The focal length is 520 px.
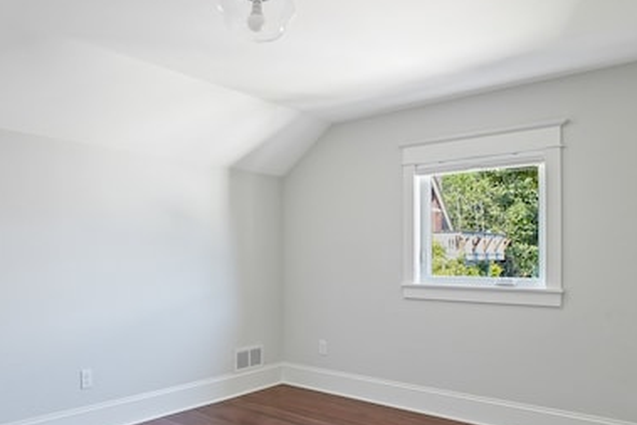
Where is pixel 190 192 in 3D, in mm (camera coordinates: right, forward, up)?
(-1089, 4287, 166)

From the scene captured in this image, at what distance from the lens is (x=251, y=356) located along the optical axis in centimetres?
470

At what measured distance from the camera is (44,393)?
3149mm

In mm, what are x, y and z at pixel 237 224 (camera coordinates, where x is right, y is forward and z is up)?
(-756, 4699, -114)

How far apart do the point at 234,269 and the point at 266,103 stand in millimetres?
1513

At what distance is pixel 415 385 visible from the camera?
417 cm

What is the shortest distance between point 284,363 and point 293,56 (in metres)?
3.02

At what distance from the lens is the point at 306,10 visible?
2.63 metres

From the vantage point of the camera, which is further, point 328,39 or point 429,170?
point 429,170

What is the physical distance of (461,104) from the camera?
4.15 meters

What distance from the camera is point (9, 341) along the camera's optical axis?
119 inches

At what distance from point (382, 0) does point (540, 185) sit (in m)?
1.95

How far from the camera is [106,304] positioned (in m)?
3.57

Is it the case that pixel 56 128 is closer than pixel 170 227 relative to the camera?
Yes

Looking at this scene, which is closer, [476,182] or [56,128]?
[56,128]

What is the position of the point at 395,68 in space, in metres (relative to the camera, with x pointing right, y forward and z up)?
(0.48, 3.46, 0.91)

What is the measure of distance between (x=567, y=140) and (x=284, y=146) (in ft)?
7.34

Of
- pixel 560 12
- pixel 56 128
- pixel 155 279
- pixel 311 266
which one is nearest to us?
pixel 560 12

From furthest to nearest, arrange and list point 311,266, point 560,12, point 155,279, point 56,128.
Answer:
1. point 311,266
2. point 155,279
3. point 56,128
4. point 560,12

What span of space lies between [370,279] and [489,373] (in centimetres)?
120

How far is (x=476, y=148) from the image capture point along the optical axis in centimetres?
403

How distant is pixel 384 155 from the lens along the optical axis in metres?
4.52

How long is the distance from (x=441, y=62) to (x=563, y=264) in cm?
158
